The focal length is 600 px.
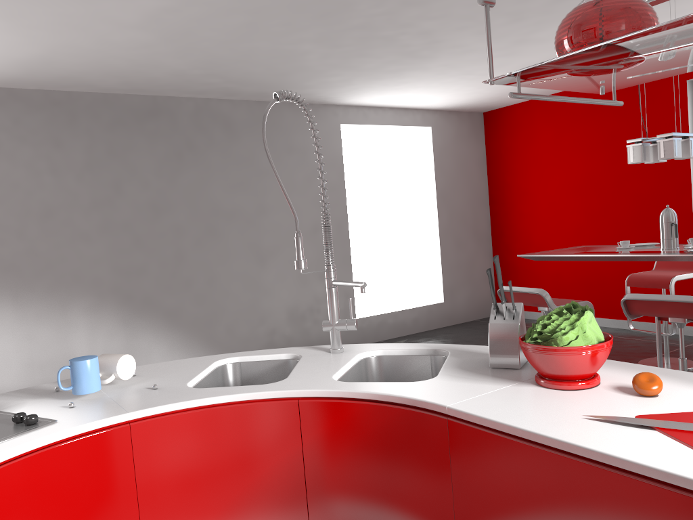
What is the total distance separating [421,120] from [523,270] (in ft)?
7.22

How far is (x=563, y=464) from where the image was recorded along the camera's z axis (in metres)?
1.17

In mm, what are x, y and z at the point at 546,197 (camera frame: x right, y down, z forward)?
(2318, -725, 6955)

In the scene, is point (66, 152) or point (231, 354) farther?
point (66, 152)

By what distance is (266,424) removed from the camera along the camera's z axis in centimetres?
170

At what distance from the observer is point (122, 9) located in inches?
130

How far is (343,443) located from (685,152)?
330 centimetres

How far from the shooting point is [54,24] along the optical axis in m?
3.42

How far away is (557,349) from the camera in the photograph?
1.45 m

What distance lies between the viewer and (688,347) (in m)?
5.31

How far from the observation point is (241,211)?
227 inches

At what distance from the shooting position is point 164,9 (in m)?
3.34

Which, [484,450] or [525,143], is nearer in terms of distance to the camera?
[484,450]

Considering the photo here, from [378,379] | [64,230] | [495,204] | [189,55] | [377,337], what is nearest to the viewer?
[378,379]

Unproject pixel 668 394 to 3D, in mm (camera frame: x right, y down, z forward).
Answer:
(745, 311, 1389)

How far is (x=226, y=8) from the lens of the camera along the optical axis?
339 cm

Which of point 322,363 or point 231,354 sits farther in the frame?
point 231,354

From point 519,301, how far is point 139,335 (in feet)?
10.7

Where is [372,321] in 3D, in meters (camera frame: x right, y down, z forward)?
(0.29, 0.68, 6.65)

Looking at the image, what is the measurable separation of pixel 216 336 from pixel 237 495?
403cm

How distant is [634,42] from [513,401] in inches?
32.1

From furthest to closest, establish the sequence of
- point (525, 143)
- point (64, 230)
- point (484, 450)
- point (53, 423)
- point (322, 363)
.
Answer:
point (525, 143)
point (64, 230)
point (322, 363)
point (53, 423)
point (484, 450)

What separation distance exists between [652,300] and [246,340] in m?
3.79
